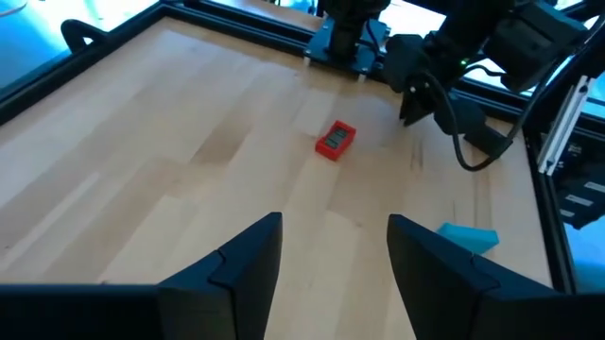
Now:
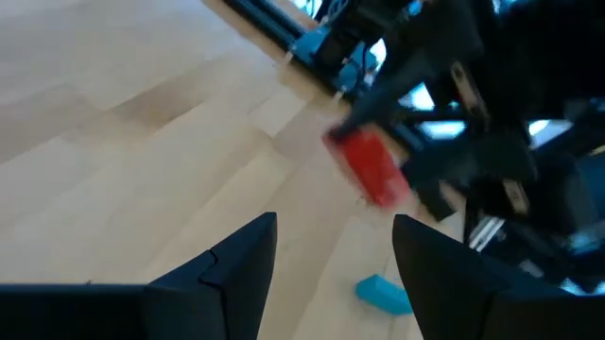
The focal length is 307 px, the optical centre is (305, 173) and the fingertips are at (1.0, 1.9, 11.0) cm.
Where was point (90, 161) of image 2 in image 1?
[192, 204]
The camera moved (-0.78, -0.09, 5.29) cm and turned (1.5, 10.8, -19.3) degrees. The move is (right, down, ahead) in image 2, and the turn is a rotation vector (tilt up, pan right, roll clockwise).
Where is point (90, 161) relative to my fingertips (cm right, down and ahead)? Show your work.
Same point in image 1: (192, 204)
Lens distortion: small, but the parallax is too slight for a reliable depth
Estimated depth ≈ 27.5 cm
Right of the camera ≈ -19.5 cm
Down from the camera ≈ -1.0 cm
From the fingertips = (right, down, depth) - fingertips = (-19.5, -1.0, 27.5) - (1.0, 1.9, 11.0) = (-20.5, -2.9, 16.5) cm
Between the fingers? no
